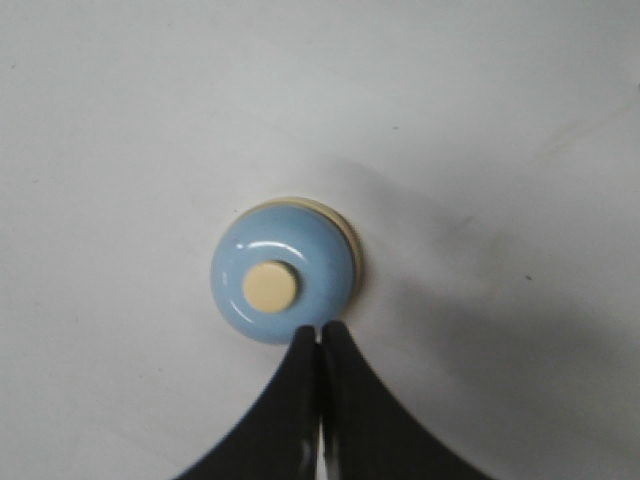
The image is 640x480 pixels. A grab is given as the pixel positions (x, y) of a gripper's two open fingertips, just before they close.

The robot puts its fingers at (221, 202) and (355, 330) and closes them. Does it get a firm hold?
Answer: Yes

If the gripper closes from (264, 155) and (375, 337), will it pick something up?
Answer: Yes

